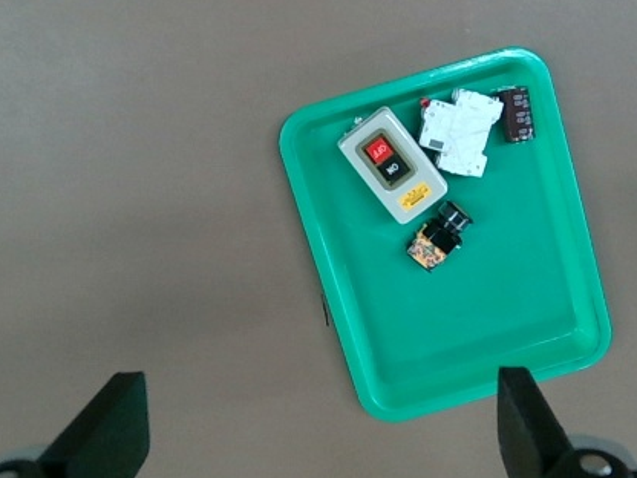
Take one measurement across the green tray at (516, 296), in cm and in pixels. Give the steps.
Actual span ≈ 26.3 cm
Edge pixels: (319, 273), (579, 198)
Span in the image = sqrt((579 - 319)^2 + (273 - 198)^2) = 271 px
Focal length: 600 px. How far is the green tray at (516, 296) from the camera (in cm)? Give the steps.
Distance from the camera = focal length * actual span / span in the image = 600 * 26.3 / 271 = 58.2 cm
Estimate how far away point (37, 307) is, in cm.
60.1
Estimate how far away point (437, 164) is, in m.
0.557
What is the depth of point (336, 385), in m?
0.621
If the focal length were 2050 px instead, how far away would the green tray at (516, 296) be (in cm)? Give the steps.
Distance from the camera = focal length * actual span / span in the image = 2050 * 26.3 / 271 = 198.9 cm
